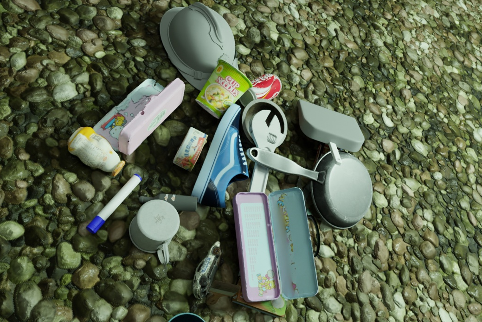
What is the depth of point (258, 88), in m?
1.022
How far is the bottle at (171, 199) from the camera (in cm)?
83.8
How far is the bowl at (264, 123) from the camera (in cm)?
100.3
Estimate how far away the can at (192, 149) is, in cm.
89.0
